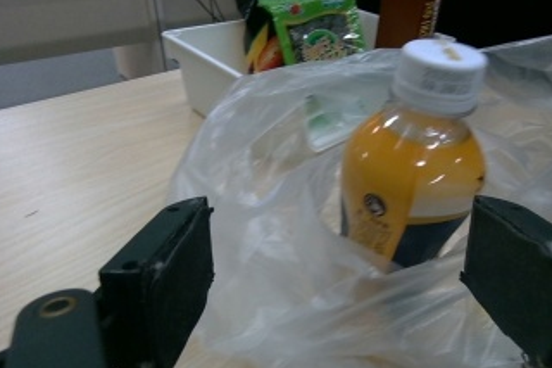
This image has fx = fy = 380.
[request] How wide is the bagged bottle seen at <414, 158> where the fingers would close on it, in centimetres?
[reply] 5.1cm
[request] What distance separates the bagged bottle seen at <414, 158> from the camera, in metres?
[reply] 0.136m
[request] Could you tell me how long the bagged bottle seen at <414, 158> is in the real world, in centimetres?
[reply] 8.6cm
